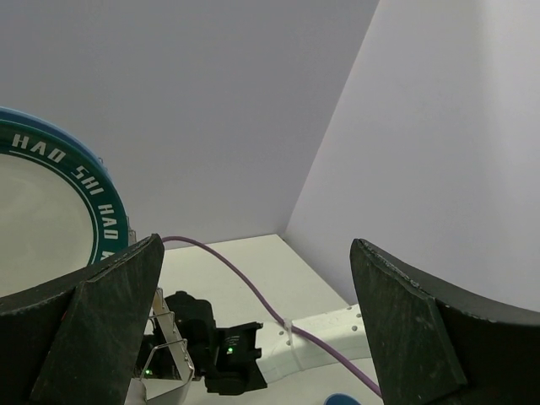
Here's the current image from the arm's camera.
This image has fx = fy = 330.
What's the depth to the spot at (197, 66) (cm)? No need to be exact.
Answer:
72 cm
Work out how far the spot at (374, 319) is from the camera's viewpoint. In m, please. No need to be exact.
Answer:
0.12 m
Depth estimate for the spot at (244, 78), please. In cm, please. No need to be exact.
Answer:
80 cm
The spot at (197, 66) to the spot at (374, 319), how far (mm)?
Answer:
718 mm
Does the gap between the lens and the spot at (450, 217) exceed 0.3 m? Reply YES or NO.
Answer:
YES
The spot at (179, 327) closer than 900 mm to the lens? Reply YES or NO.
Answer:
YES
